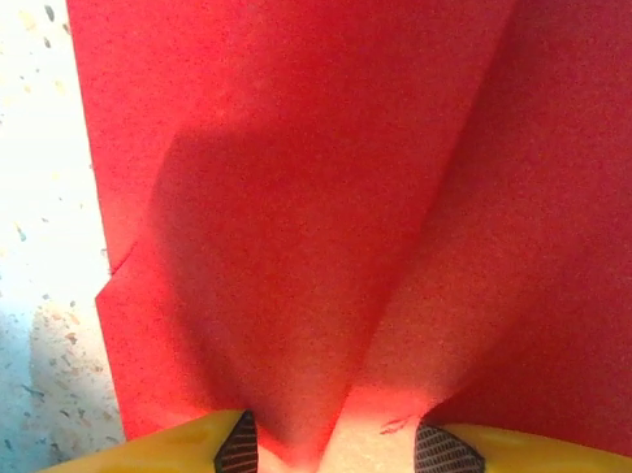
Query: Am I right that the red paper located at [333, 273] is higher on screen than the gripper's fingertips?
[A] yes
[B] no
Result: A
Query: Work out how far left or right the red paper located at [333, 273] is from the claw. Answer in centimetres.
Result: 0.3 cm left.
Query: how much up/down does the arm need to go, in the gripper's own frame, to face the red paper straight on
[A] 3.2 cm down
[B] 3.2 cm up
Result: B
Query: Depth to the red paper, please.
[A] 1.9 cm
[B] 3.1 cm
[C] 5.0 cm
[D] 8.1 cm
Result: D
